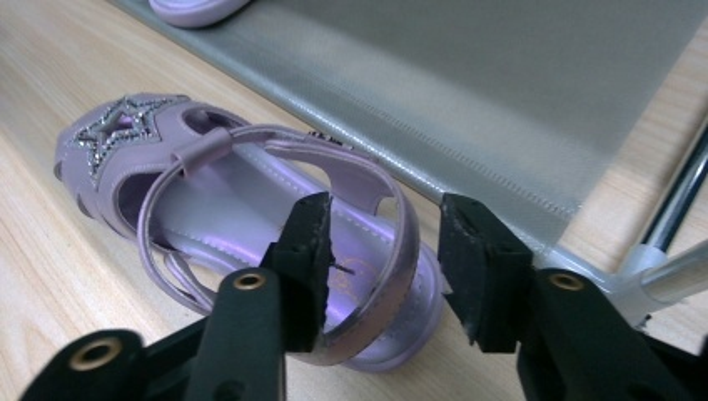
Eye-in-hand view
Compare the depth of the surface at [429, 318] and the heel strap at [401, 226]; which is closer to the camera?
The heel strap at [401, 226] is closer to the camera.
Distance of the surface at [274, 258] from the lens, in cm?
It's 7.1 cm away.
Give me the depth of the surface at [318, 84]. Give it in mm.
Around 196 mm.
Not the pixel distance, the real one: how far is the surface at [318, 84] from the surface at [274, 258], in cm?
It comes to 14.5 cm.
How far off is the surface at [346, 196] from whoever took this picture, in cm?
Estimated at 12.6 cm.
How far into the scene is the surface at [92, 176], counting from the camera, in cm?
13.3 cm, roughly.
